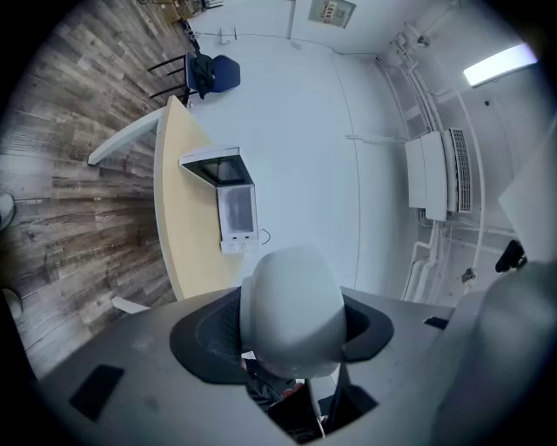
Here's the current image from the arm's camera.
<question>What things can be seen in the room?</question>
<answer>Table, microwave, blue chair, ceiling light, pipes, wall unit, shoes</answer>
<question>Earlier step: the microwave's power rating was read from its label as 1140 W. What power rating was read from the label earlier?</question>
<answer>1140 W</answer>
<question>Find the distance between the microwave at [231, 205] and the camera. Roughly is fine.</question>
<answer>About 74 centimetres</answer>
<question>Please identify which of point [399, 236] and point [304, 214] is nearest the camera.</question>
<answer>Point [304, 214]</answer>
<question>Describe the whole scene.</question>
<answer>The view is turned on its side and shows a room with white walls and a wood-look floor. A microwave with its door open sits on a light wooden table, with a blue chair beyond it. Pipes and a bright light are overhead, and part of the gripper fills the near edge of the view.</answer>
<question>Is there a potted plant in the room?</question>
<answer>No, there is no potted plant in view.</answer>
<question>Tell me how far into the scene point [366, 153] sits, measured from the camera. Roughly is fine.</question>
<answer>About 131 centimetres</answer>
